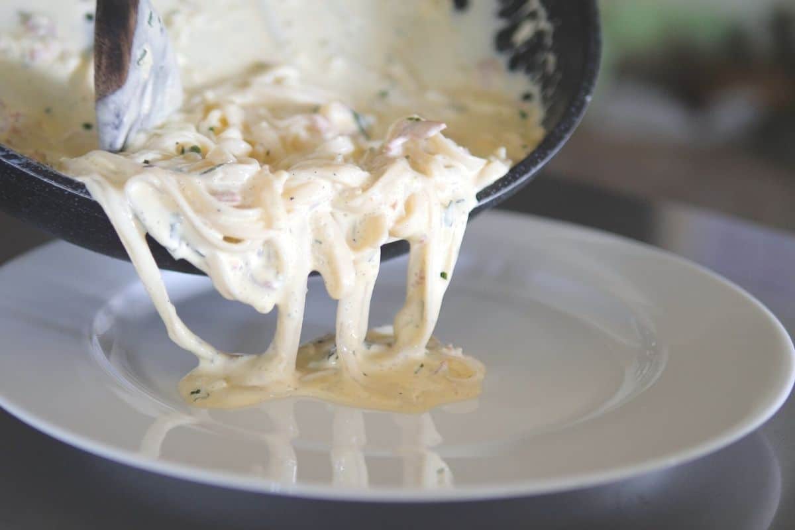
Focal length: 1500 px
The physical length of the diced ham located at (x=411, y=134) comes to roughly 2.1 cm.
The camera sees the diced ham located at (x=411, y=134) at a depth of 50.1 cm.
